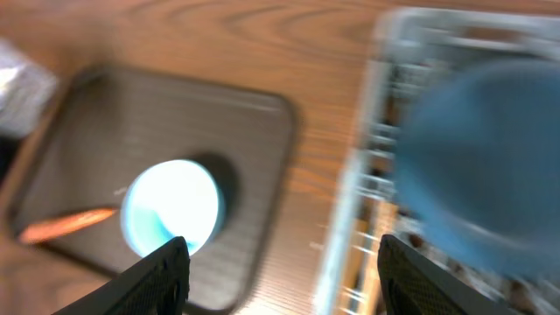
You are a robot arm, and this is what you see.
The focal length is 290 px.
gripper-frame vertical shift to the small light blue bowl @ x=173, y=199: 0.139 meters down
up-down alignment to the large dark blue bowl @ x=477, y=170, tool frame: 0.036 meters down
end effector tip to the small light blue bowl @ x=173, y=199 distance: 0.317 meters
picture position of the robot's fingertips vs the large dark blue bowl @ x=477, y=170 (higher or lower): lower
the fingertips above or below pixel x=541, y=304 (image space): above
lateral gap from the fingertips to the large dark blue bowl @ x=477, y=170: 0.164 meters right
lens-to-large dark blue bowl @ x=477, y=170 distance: 0.232 meters
